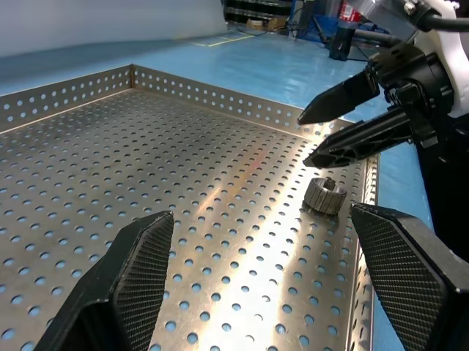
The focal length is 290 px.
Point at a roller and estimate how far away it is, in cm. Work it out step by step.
Position in the image: (325, 195)
Edges: (307, 186), (342, 204)
Apparent size = √((342 − 307)² + (204 − 186)²) = 39 px
True size ≈ 3.3 cm
Distance from the camera = focal length × true size ÷ apparent size = 290 × 3.3 ÷ 39 = 24.5 cm
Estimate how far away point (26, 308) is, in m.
0.16
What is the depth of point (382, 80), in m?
0.20
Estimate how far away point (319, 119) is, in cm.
26.5
